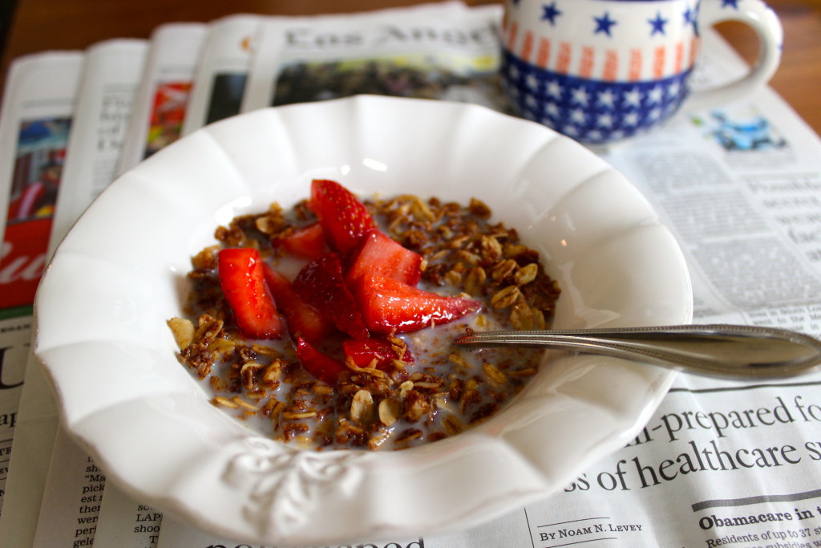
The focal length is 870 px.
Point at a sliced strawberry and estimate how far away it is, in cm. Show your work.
Location: (406, 306)
Edges: (357, 301), (475, 310)
Size in the image = √((475 - 357)² + (310 - 301)²) = 118 px
True size ≈ 3.6 cm
Distance = focal length × true size / size in the image = 870 × 3.6 / 118 = 26.5 cm
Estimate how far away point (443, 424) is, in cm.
24.2
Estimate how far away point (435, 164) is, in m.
0.31
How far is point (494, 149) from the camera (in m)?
0.30
